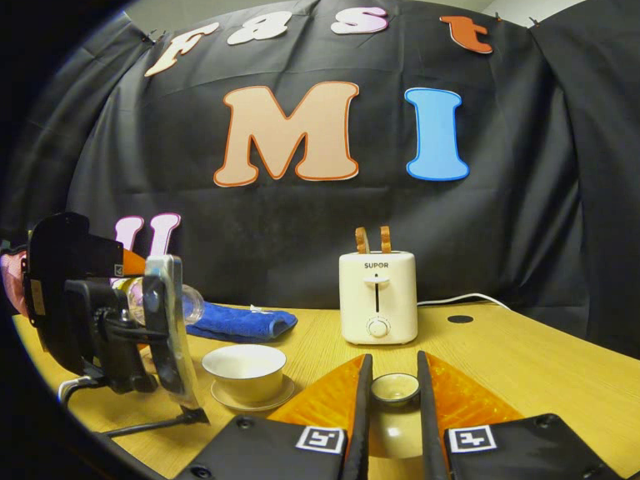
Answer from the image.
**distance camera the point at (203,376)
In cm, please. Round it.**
approx. 30 centimetres

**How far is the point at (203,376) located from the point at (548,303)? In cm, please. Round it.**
approx. 84 centimetres

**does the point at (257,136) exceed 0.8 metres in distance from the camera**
no

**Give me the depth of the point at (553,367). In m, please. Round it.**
approx. 0.20 metres

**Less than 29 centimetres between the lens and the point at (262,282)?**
no

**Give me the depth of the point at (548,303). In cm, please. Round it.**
approx. 53 centimetres

